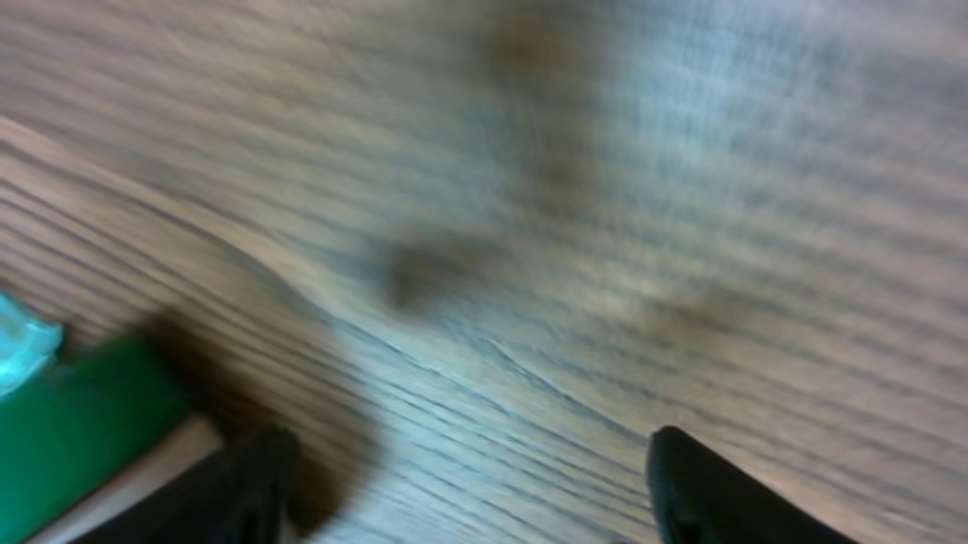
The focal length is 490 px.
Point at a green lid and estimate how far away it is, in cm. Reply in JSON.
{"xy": [93, 413], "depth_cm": 11.5}
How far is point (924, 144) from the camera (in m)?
0.097
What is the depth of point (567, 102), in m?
0.103
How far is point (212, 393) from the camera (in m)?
0.139
